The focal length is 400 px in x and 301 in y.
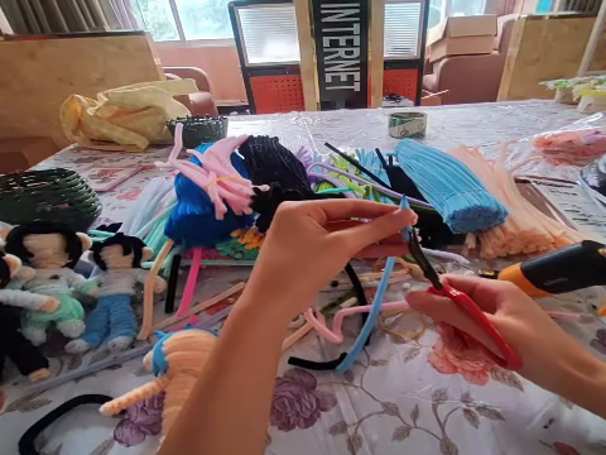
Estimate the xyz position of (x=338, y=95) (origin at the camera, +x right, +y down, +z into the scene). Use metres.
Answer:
(0.403, -1.934, 4.465)

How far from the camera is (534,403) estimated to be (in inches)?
9.71

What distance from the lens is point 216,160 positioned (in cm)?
48.0

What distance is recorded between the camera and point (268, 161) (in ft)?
1.50

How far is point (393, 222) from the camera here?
0.788 ft

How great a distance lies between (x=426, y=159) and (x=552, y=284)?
0.30 m

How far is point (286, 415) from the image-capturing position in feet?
0.85

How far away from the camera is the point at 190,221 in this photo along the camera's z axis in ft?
1.26

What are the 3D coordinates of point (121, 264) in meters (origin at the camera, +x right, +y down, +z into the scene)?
(-0.165, 0.046, 0.385)

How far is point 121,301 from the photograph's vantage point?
0.36m

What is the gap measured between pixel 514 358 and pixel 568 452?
0.09 meters

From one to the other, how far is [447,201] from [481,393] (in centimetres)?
24.5

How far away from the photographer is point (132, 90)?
850mm

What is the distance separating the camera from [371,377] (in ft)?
0.92

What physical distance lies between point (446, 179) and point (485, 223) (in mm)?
93

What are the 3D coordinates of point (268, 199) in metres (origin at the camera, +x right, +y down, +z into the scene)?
(-0.029, -0.033, 0.362)
